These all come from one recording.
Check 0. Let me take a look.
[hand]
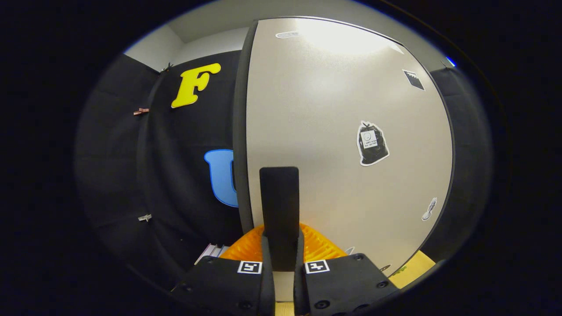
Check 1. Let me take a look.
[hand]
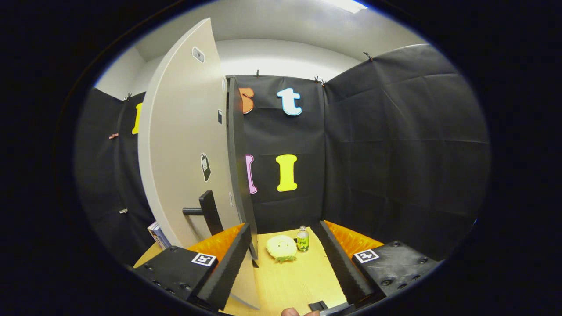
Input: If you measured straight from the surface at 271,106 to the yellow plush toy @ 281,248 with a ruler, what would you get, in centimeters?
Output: approximately 103.0 cm
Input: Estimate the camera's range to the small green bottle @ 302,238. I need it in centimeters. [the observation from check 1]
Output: approximately 61.6 cm
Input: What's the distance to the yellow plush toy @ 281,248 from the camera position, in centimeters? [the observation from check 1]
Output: approximately 61.1 cm
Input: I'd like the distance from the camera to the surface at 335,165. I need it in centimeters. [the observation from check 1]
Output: approximately 103.3 cm
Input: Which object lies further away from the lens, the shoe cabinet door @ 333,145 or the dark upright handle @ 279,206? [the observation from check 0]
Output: the shoe cabinet door
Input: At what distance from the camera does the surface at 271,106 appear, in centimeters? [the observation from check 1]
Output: approximately 96.8 cm
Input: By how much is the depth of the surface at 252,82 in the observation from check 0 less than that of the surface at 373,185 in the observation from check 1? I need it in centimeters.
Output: 58.3 cm
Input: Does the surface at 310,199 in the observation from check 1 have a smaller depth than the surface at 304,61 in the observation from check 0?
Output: nope
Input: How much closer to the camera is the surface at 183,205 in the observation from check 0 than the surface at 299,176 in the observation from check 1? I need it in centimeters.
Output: 48.5 cm
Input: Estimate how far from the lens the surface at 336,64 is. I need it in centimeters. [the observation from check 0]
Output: approximately 13.6 cm
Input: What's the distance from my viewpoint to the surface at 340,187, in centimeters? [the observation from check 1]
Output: approximately 98.4 cm
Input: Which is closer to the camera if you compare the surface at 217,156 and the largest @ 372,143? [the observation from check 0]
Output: the largest @ 372,143
